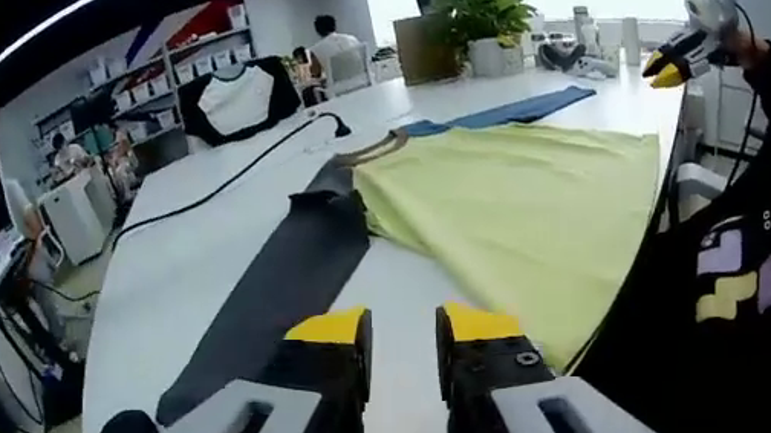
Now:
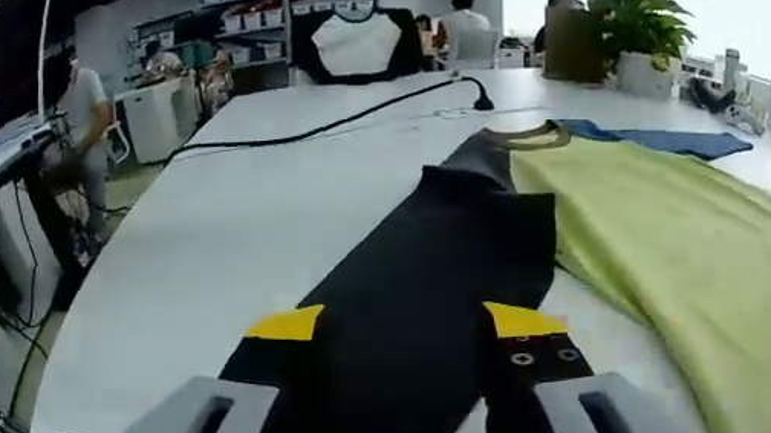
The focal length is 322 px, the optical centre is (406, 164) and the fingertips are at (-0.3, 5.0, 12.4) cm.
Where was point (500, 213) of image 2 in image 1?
[339, 215]
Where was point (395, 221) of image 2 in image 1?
[272, 244]
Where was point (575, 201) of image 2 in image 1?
[397, 191]
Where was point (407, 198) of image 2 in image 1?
[281, 223]
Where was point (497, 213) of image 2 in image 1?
[338, 215]
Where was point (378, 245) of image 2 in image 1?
[259, 267]
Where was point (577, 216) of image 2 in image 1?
[393, 202]
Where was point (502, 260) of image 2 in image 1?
[337, 251]
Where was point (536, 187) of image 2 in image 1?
[369, 189]
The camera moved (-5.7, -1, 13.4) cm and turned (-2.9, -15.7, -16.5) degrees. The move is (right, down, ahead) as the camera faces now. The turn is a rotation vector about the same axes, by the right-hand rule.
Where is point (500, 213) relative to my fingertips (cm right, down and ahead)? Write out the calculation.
In image 1: (339, 215)
Lens distortion: too large to triangulate
Estimated depth: about 21.9 cm
Right of the camera: about 6.7 cm
Down from the camera: about 3.5 cm
Offset = (right, down, depth) - fingertips = (6.7, 3.5, 21.9) - (-0.3, 5.0, 12.4) = (7.0, -1.5, 9.5) cm
Would the fingertips close on that exact spot? no
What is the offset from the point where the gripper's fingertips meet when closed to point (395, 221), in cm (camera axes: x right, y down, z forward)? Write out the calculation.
In image 1: (272, 244)
Lens distortion: too large to triangulate
Estimated depth: about 24.2 cm
Right of the camera = (x - centre x) * depth / focal length = (395 - 406) * 24.2 / 322 = -0.8 cm
Down from the camera = (y - centre y) * depth / focal length = (221 - 164) * 24.2 / 322 = 4.3 cm
Offset = (right, down, depth) - fingertips = (-0.8, 4.3, 24.2) - (-0.3, 5.0, 12.4) = (-0.5, -0.7, 11.8) cm
Would the fingertips close on that exact spot? no
